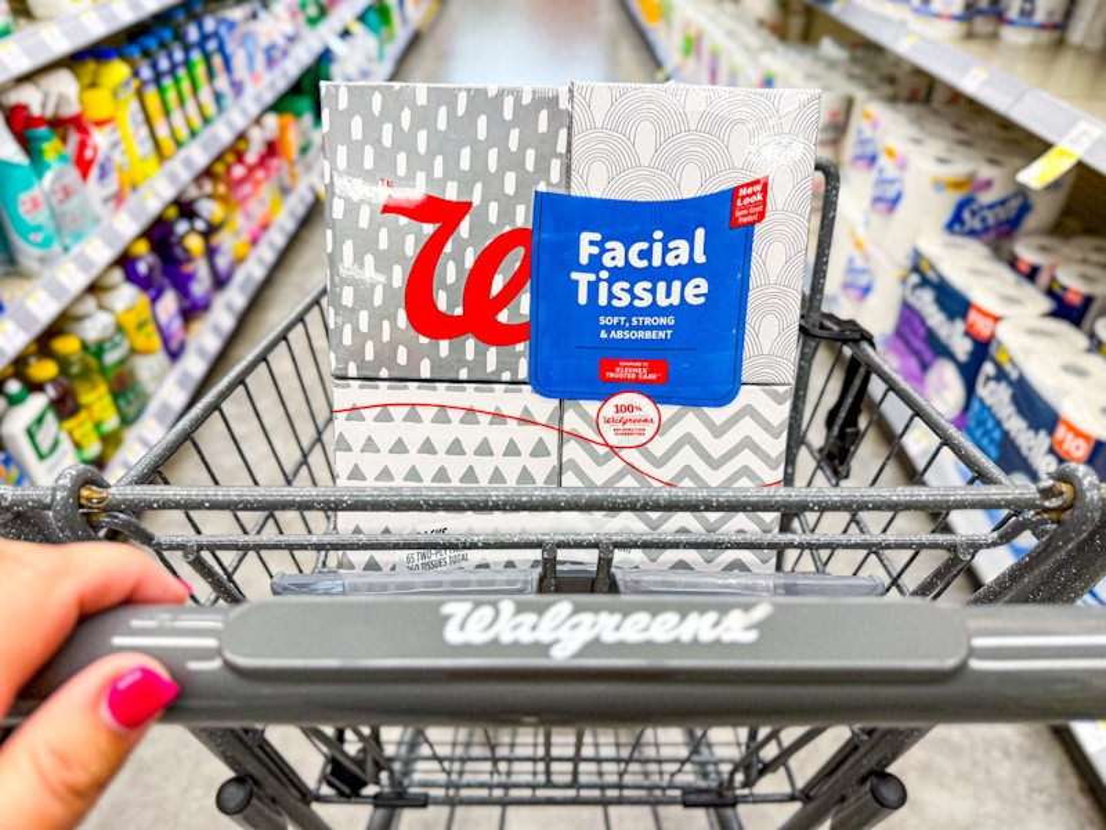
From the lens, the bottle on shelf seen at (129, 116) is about 2.00 meters away.
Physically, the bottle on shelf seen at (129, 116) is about 0.27 meters in length.
